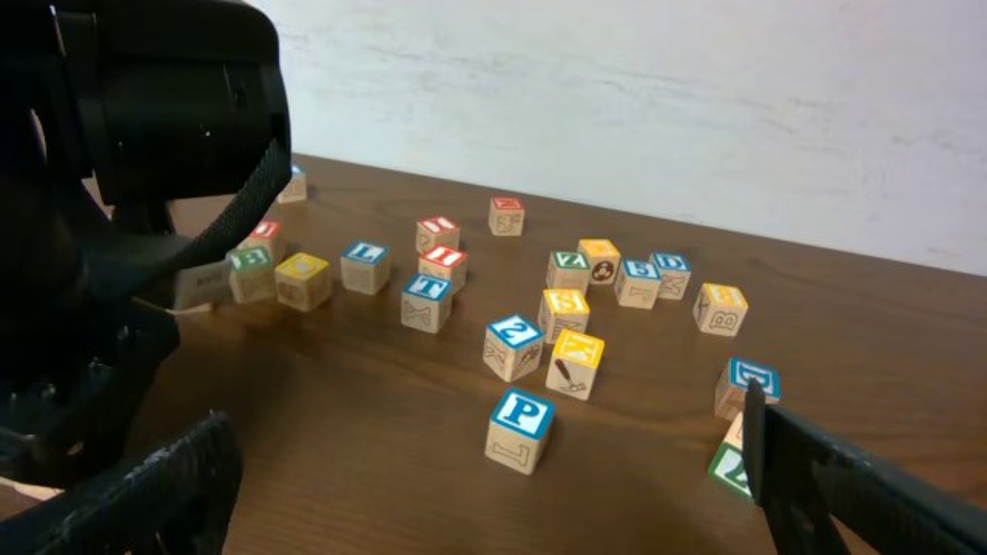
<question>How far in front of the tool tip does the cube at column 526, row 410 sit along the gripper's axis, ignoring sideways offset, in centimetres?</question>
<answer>15.1 cm.</answer>
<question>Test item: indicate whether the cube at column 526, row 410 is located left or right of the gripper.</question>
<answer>Right.</answer>
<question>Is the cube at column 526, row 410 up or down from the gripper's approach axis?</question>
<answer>Down.</answer>
